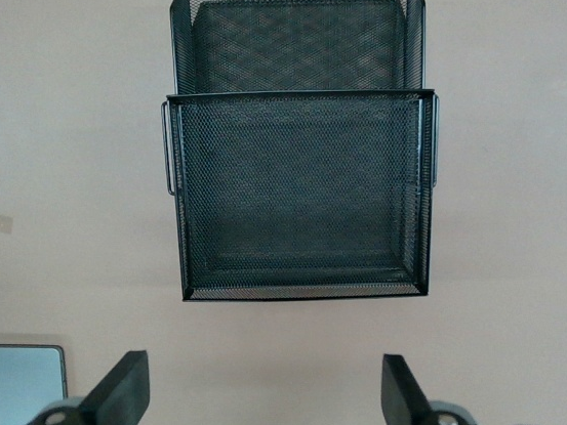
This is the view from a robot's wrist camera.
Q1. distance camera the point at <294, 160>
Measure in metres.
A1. 0.519

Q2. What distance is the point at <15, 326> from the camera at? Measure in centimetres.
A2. 56.9

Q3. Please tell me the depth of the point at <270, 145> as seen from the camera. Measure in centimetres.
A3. 51.6

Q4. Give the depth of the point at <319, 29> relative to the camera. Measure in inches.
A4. 19.6

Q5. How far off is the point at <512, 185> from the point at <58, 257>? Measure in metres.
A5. 0.627

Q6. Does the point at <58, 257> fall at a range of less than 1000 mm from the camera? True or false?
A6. true

